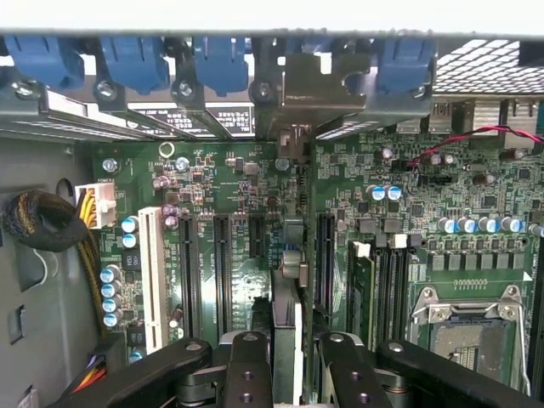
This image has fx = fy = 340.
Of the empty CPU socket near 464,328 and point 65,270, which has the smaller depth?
Point 65,270 is closer.
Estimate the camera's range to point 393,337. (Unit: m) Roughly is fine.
0.21 m from the camera.
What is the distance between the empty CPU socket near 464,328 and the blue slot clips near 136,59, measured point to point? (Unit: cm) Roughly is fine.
Around 24 cm.
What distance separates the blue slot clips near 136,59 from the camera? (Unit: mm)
Estimated at 72 mm.
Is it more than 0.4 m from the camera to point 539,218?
No
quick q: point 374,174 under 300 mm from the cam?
Yes
